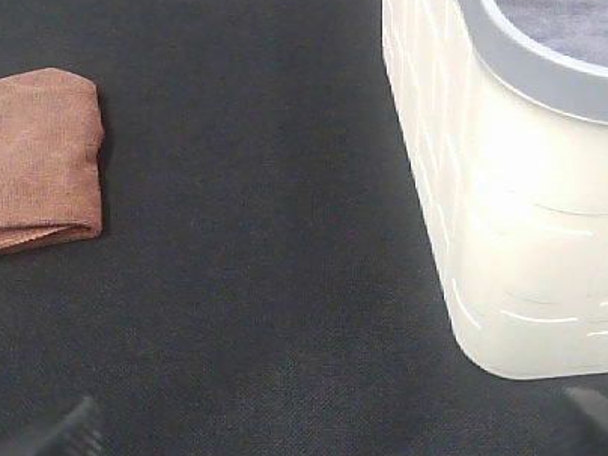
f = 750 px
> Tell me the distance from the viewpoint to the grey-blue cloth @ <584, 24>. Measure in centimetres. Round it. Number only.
56
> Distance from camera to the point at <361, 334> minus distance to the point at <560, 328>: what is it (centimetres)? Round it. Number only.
7
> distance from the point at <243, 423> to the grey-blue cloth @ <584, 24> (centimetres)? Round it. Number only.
39
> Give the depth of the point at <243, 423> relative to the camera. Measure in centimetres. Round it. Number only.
39
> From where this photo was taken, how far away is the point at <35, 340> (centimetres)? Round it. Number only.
42
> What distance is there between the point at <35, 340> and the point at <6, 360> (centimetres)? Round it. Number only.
2
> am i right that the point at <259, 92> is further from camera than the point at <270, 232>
Yes
